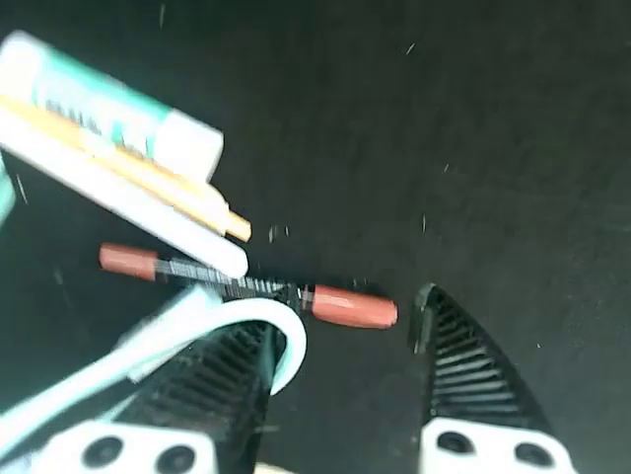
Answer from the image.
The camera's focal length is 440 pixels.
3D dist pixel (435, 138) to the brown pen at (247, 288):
119 mm
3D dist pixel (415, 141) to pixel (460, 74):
34 mm
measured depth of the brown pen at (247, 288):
230 mm
